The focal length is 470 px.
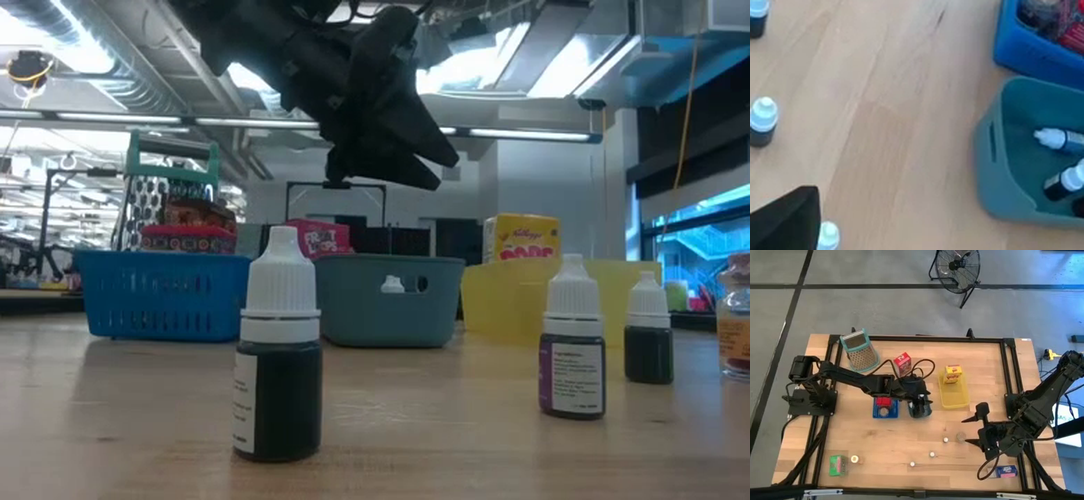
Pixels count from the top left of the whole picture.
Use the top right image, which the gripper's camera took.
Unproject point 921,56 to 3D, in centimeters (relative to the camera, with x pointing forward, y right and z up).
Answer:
(41.3, 0.4, 5.9)

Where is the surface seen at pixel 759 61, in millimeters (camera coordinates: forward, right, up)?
(348, -116, 47)

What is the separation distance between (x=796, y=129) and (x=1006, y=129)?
0.577 feet

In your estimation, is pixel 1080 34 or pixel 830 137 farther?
pixel 1080 34

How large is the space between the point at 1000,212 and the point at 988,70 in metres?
0.146

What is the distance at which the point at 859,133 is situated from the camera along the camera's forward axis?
35.2 cm

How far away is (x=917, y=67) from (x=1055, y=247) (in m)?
0.187

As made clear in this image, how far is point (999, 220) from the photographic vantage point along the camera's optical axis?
1.195ft

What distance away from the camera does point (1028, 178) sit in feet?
1.284

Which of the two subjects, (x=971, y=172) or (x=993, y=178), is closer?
(x=993, y=178)

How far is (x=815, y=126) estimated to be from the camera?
0.341 m

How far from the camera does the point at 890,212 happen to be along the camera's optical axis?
0.332m

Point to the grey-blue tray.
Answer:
[1016, 166]

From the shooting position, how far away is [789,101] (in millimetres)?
342

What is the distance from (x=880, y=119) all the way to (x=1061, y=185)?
0.154 m

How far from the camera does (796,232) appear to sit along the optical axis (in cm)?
9.0

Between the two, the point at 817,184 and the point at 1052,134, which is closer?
the point at 817,184

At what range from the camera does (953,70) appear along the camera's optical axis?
1.380ft
